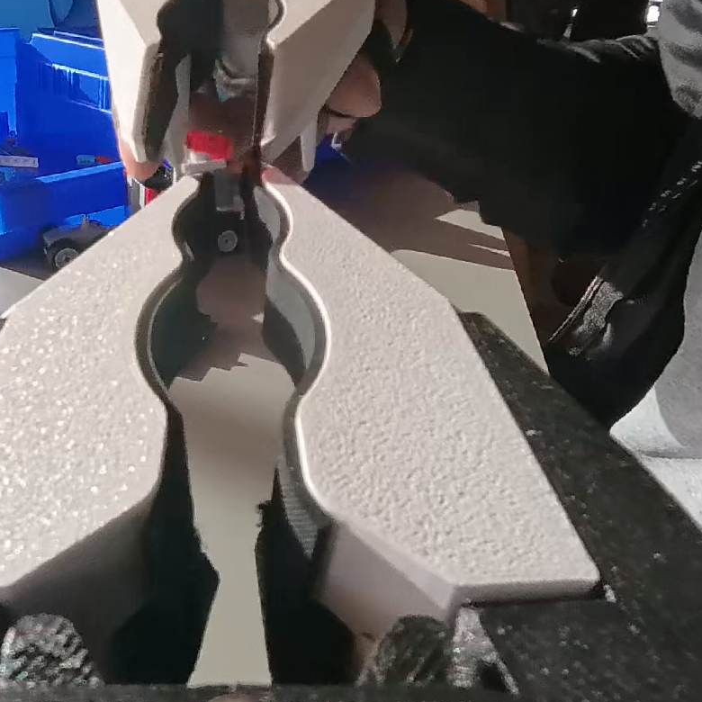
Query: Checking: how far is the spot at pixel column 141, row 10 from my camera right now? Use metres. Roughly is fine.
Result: 0.16 m
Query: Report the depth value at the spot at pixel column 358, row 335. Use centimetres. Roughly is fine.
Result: 9 cm
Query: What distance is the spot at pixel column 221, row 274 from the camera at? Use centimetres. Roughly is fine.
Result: 44 cm
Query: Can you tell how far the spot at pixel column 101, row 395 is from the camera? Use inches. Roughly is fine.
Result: 3 in
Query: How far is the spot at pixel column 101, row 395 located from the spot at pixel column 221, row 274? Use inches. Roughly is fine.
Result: 14 in
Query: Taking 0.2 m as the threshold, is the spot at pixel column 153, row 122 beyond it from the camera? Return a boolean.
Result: false
